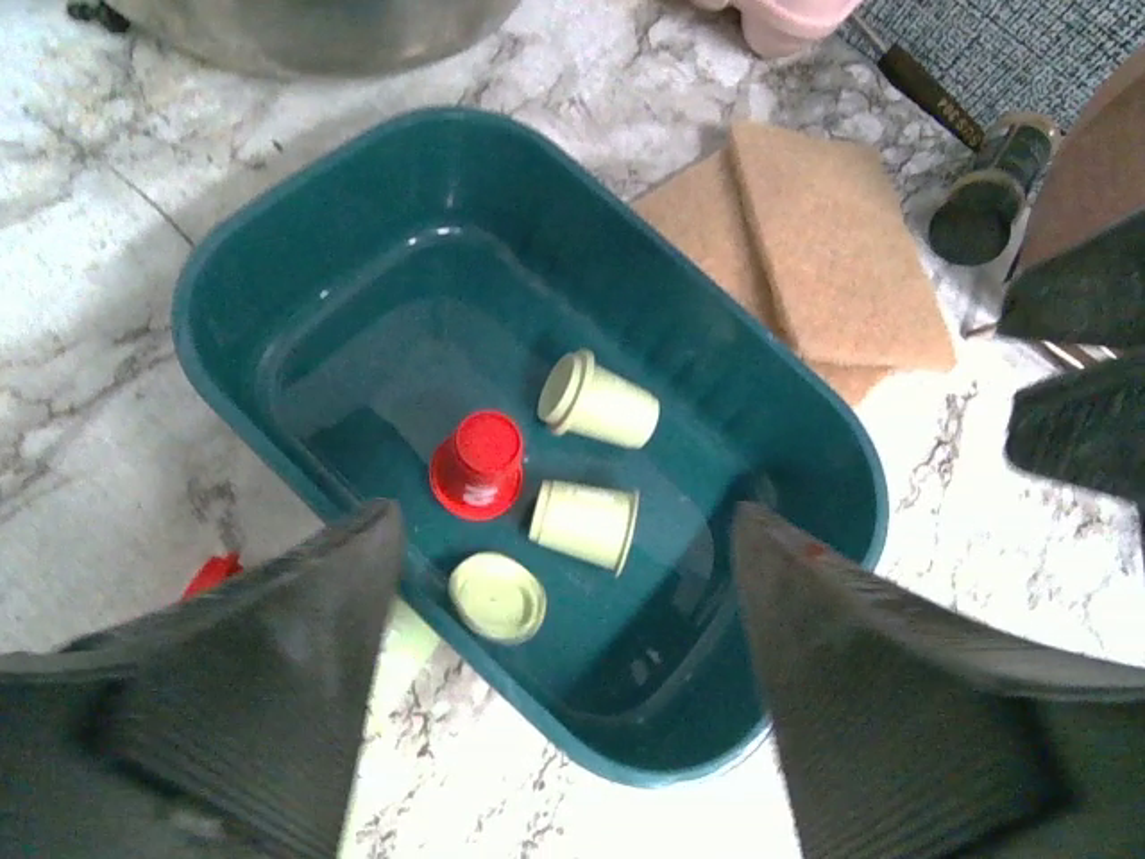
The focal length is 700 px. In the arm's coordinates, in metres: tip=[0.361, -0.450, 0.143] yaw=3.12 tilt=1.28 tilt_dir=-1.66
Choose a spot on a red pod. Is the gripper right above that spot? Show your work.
Red pod: at (474, 469)
Going straight down, the gripper lands at: (472, 606)
Offset right in the picture ≈ -0.006 m
Offset up in the picture ≈ 0.041 m
Picture right, in the arm's axes = (cos(yaw), sin(yaw)) = (cos(3.12), sin(3.12)) = (-1.000, 0.022)
Picture up, in the arm's axes = (-sin(yaw), cos(yaw)) = (-0.022, -1.000)
Move = offset right × picture right + offset up × picture up = -0.006 × (-1.000, 0.022) + 0.041 × (-0.022, -1.000) = (0.005, -0.041) m
New position = tip + move = (0.361, -0.450) + (0.005, -0.041) = (0.366, -0.491) m
Distance to move = √(0.005² + (-0.041)²) = 0.041 m
Lined up (within 0.02 m)? 0.041 ≥ 0.02, so no
